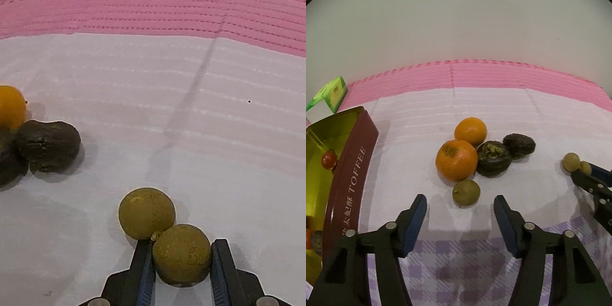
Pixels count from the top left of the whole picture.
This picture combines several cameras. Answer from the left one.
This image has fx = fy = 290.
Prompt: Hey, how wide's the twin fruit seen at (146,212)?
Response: about 2.5 centimetres

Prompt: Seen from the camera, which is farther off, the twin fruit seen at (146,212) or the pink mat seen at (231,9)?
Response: the pink mat

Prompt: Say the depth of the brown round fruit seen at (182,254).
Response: about 11.0 centimetres

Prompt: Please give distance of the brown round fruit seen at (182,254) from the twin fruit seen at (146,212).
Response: about 2.3 centimetres

